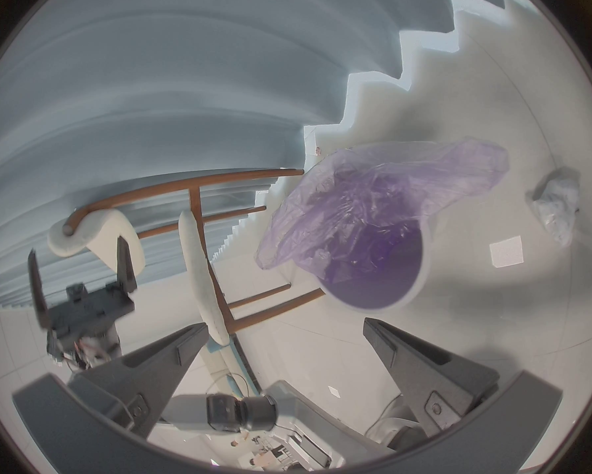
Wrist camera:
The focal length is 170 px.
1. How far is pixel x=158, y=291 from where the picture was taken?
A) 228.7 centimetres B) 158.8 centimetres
A)
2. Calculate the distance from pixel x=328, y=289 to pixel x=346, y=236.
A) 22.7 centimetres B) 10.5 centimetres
B)
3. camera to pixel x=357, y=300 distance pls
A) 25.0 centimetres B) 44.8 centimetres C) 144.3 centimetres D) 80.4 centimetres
A)
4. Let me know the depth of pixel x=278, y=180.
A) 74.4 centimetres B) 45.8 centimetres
A)
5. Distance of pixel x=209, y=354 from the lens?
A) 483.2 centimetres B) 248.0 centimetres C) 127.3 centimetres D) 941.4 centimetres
B)
